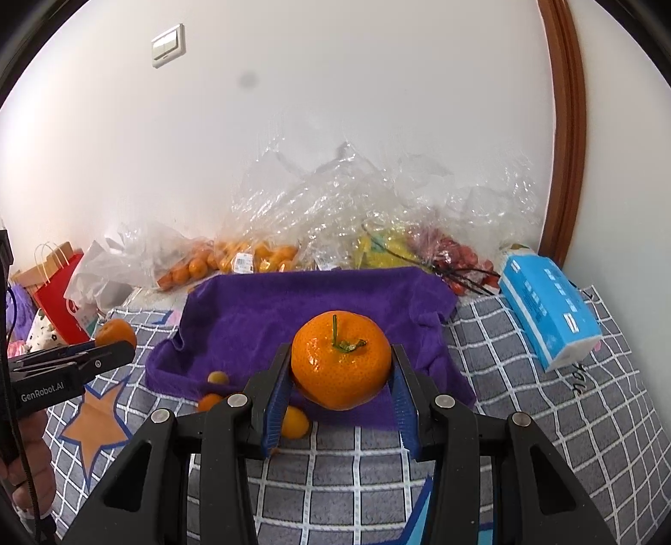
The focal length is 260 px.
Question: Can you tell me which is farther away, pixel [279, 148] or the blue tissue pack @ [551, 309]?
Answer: Pixel [279, 148]

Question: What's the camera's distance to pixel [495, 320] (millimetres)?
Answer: 293 mm

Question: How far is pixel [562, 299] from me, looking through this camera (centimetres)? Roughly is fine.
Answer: 23 cm

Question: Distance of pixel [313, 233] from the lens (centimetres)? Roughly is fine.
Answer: 43 cm

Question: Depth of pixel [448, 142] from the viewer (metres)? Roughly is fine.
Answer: 0.41 m

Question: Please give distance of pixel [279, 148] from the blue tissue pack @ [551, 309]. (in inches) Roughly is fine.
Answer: 19 in

